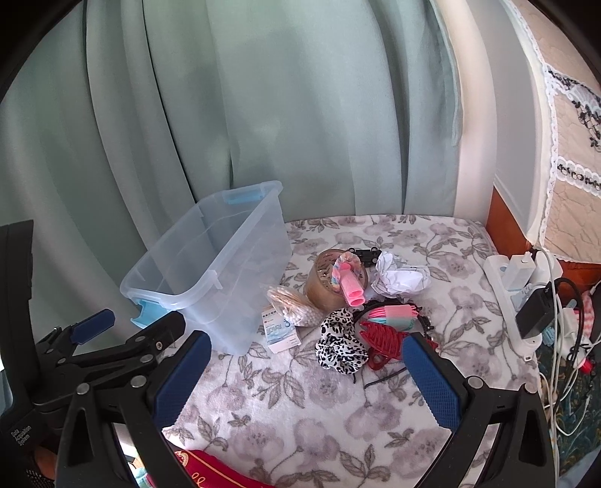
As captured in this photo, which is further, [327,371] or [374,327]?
[327,371]

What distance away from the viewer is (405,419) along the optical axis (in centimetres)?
20.1

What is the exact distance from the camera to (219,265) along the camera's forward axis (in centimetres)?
24.8

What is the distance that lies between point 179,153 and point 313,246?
366 millimetres

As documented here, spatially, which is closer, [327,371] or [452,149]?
[327,371]

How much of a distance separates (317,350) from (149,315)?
0.753 feet

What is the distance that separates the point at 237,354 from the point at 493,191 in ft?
1.863

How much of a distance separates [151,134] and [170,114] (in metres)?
0.061

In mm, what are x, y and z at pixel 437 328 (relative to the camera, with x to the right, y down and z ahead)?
(187, 89, 276)

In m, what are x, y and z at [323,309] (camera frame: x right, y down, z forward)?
(0.029, 0.067, 0.341)

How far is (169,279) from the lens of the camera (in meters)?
0.375

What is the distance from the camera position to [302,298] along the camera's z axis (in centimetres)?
34.3

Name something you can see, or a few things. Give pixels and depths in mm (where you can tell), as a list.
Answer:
- pale green curtain (225, 112): 357 mm
- pink tube (353, 288): 270 mm
- small medicine box (279, 330): 319 mm
- white power strip (514, 296)
- leopard-print scrunchie (339, 347): 256 mm
- crumpled paper (397, 280): 281 mm

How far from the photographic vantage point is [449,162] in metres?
0.363

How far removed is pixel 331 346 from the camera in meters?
0.259

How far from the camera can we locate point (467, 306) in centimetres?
28.2

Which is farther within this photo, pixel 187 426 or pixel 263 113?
pixel 263 113

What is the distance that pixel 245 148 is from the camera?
0.417 metres
